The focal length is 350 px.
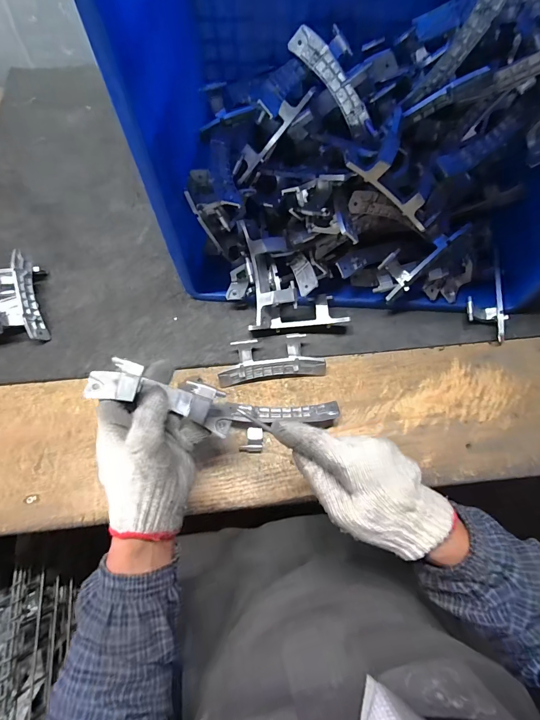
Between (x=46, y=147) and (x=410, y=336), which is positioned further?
(x=46, y=147)

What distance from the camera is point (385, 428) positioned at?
0.480 m

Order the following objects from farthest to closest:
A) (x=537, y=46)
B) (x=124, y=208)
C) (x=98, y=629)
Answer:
(x=124, y=208) → (x=537, y=46) → (x=98, y=629)

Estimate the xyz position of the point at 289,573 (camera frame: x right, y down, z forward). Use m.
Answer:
(0.026, 0.287, 0.467)

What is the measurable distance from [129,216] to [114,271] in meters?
0.139

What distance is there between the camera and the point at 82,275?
593 mm

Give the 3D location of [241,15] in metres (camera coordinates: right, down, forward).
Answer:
(-0.039, -0.468, 0.471)

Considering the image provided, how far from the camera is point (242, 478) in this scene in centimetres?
45.6

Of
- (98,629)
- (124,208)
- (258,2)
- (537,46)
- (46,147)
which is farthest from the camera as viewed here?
(46,147)

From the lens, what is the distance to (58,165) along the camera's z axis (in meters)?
0.725

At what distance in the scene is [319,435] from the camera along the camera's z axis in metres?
0.317

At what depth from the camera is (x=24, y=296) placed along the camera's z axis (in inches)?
20.95

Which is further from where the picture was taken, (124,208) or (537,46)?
(124,208)

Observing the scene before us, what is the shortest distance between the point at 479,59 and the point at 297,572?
70.6cm

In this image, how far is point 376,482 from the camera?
0.292 m

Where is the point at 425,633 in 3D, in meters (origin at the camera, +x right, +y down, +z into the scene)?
(0.174, 0.305, 0.388)

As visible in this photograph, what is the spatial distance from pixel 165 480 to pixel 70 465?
0.745ft

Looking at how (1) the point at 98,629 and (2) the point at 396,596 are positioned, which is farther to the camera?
(2) the point at 396,596

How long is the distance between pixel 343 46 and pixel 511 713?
665 mm

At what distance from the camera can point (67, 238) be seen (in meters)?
0.633

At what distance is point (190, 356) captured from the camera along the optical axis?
522mm

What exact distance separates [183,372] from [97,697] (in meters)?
0.347

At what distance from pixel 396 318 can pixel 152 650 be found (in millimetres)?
507
